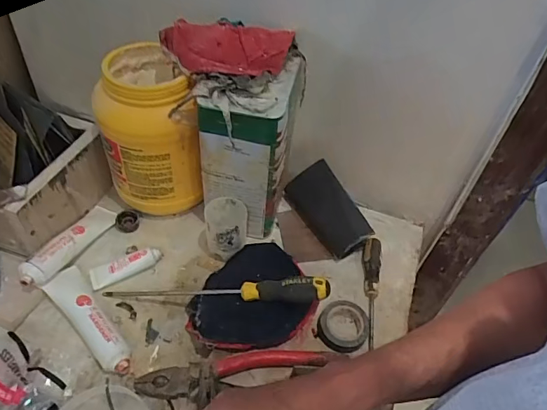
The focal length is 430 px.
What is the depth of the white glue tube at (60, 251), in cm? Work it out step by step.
Opposite edges: (21, 283), (111, 211)
Actual size across the view ≈ 16.1 cm
Size in pixels = √((111 − 21)² + (283 − 211)²) = 115 px
Distance from the camera = focal length × actual size / size in pixels = 430 × 16.1 / 115 = 60.2 cm
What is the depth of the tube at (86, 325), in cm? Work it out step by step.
Opposite edges: (55, 275), (127, 370)
Actual size across the view ≈ 14.8 cm
Size in pixels = √((127 − 55)² + (370 − 275)²) = 119 px
Distance from the camera = focal length × actual size / size in pixels = 430 × 14.8 / 119 = 53.5 cm
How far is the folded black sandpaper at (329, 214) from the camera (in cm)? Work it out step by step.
Opposite edges: (299, 173), (354, 251)
Actual size across the view ≈ 14.8 cm
Size in pixels = √((354 − 299)² + (251 − 173)²) = 95 px
Distance from the camera = focal length × actual size / size in pixels = 430 × 14.8 / 95 = 67.0 cm
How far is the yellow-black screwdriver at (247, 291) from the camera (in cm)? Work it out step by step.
Opposite edges: (103, 292), (330, 292)
Actual size across the view ≈ 28.3 cm
Size in pixels = 330 − 103 = 227 px
Distance from the camera = focal length × actual size / size in pixels = 430 × 28.3 / 227 = 53.6 cm
